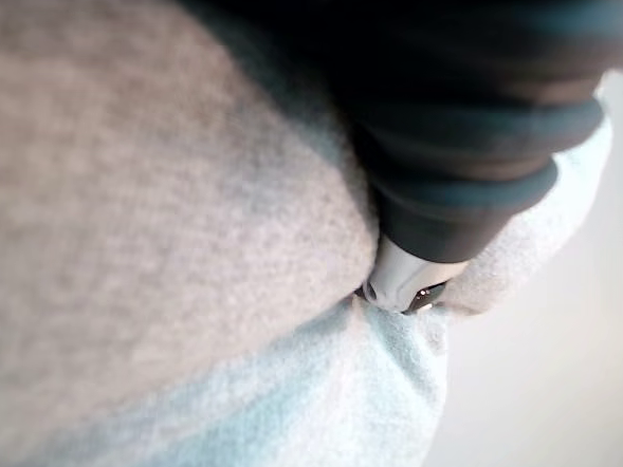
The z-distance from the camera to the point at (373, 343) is 11 centimetres.
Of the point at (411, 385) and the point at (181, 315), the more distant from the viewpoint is the point at (411, 385).
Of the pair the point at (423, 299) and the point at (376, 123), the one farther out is the point at (423, 299).
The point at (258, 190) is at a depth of 6 centimetres.
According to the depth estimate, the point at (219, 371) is 7 centimetres from the camera.
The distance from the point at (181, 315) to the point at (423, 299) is 6 centimetres.
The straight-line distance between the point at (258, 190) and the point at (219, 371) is 4 centimetres.
